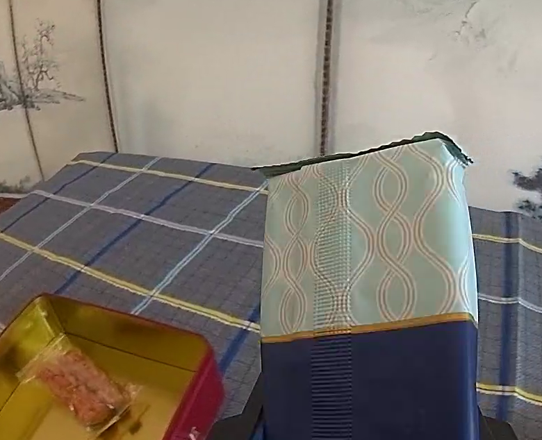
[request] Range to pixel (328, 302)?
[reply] 95 mm.
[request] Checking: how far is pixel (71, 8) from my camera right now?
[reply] 830 mm.
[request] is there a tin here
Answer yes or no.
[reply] Yes.
